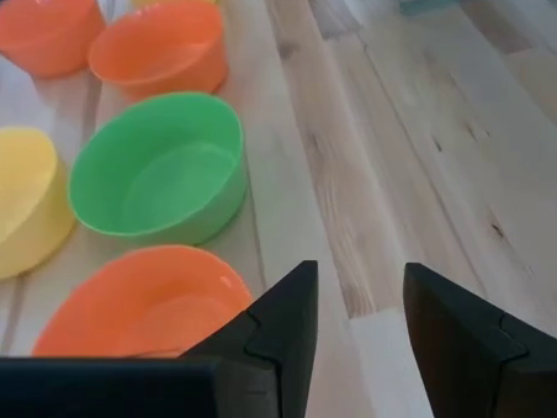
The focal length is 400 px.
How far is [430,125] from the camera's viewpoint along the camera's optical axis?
0.289 metres

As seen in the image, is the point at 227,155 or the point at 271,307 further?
the point at 227,155

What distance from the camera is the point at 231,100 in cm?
35.9

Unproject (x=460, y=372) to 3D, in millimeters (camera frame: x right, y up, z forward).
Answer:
(33, -30, 69)

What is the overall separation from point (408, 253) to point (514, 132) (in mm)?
122

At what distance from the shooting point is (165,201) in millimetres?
305

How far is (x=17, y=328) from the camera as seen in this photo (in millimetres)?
282

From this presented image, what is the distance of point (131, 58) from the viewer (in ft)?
1.294

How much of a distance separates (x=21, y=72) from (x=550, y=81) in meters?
0.525

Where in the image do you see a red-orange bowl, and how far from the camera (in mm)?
(144, 307), 251 mm

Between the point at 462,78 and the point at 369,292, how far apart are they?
195mm

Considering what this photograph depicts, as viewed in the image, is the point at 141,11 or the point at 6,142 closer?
the point at 6,142

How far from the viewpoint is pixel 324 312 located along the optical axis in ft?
0.763

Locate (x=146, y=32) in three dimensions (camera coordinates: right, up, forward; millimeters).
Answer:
(-125, 169, 398)

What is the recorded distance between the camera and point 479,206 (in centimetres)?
24.3

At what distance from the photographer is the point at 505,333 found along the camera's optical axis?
0.063m

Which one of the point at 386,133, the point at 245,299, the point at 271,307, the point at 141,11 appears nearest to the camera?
the point at 271,307

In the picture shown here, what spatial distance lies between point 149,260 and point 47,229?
0.106 metres
